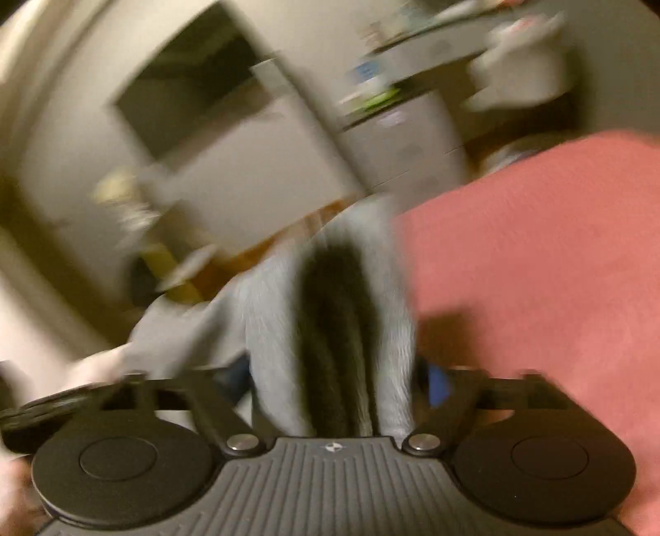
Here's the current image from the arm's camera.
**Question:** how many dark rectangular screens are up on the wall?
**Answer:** there's one dark screen on the wall.

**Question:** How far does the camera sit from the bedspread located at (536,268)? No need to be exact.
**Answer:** 300 mm

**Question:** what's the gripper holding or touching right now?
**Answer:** a grey piece of fabric

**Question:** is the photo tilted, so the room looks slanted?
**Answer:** yes, the room looks tilted in this shot.

